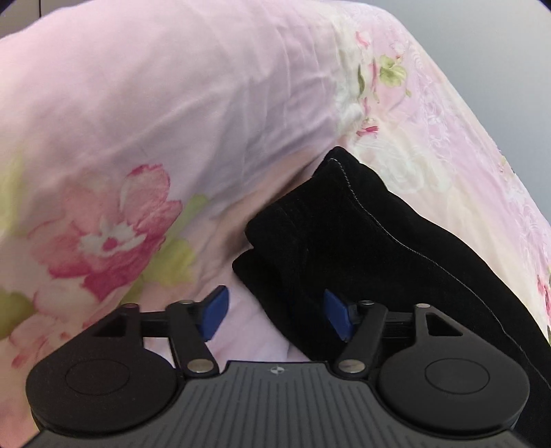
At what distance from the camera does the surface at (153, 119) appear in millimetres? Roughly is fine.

~100 mm

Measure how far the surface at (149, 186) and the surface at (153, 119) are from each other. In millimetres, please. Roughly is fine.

~32 mm

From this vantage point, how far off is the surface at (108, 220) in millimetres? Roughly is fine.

~97 mm

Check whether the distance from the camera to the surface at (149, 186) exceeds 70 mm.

yes

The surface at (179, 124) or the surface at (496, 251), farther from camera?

the surface at (496, 251)

